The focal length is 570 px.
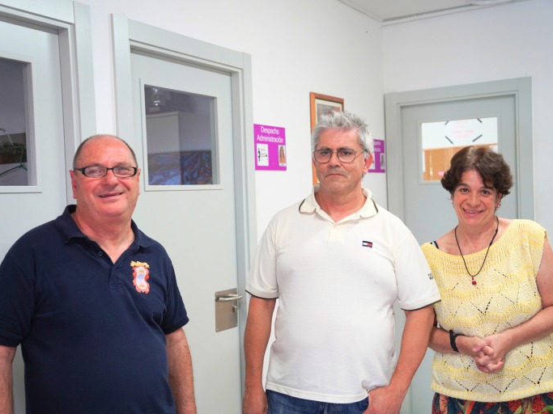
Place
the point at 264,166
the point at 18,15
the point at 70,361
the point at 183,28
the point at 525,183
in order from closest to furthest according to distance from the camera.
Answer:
the point at 70,361 < the point at 18,15 < the point at 183,28 < the point at 264,166 < the point at 525,183

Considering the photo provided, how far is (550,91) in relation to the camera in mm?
3267

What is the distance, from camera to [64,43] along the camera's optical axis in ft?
5.95

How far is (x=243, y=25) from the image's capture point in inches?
101

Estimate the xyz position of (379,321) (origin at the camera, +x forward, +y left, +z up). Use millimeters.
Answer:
(1696, -307, -342)

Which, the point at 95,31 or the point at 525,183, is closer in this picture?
the point at 95,31

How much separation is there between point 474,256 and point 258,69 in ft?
4.51

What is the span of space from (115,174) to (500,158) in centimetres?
118

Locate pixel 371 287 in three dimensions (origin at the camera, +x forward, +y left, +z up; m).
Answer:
(1.69, -0.28, -0.24)

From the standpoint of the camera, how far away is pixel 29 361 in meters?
1.38

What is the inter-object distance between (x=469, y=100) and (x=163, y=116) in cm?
213

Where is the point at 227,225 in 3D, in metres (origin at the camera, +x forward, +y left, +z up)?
(2.53, 0.22, -0.08)

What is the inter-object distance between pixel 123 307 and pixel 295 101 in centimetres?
175

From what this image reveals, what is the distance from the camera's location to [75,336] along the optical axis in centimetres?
137

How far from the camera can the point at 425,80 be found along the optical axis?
12.0 feet

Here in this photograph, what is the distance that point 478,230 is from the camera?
6.01ft

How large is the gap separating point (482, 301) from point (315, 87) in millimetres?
1673

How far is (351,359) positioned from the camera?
1666 millimetres

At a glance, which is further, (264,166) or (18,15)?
(264,166)

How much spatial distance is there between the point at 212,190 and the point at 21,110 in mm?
896

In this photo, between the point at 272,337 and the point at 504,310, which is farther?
the point at 272,337

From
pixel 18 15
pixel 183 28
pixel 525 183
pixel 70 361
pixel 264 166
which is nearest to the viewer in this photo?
pixel 70 361

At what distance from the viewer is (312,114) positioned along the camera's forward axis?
302 centimetres
